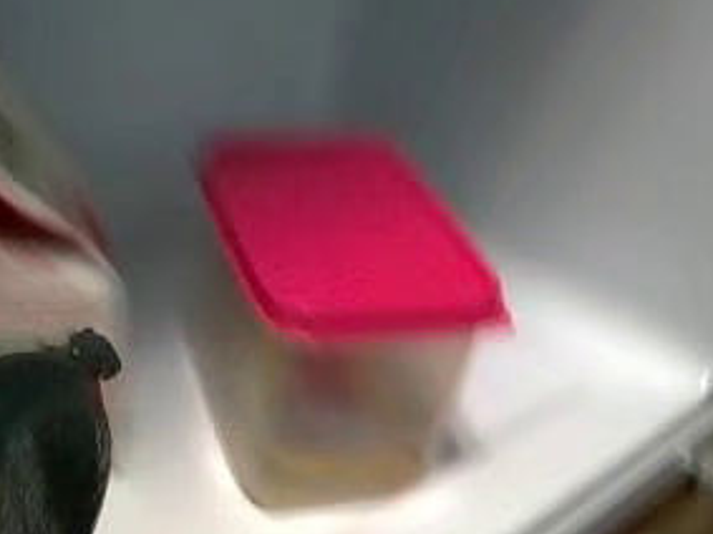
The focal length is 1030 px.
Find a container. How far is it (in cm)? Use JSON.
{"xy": [348, 295], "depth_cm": 24.0}
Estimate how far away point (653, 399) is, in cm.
33.6
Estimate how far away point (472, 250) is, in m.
0.264
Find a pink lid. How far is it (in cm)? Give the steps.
Pixel: (343, 245)
Endpoints: (222, 240), (461, 230)
Size in the image = sqrt((461 - 222)**2 + (240 - 230)**2) = 239 px
Physical size ~ 6.3 cm
Depth = focal length * physical size / size in the image = 1030 * 6.3 / 239 = 27.2 cm
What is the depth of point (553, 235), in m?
0.370
